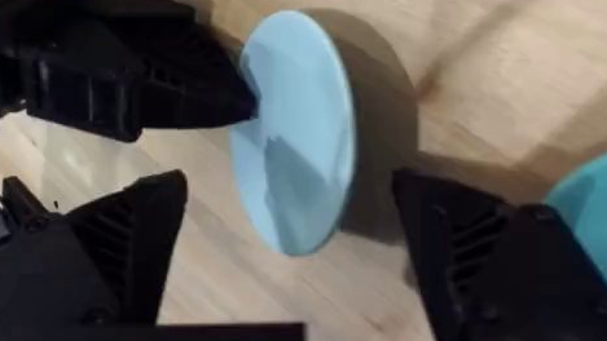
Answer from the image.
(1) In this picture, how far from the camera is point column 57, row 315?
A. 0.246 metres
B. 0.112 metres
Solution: B.
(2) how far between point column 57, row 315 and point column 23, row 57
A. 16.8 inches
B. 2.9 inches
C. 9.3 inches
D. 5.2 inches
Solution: D.
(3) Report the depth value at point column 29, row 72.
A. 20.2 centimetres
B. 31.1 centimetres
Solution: A.
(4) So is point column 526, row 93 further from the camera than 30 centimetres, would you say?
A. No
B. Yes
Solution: A.
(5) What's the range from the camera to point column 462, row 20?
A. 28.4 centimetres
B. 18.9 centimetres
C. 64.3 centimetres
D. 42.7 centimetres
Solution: B.
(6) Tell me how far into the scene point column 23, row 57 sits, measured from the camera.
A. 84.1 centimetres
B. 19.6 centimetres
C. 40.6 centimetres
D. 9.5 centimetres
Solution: B.
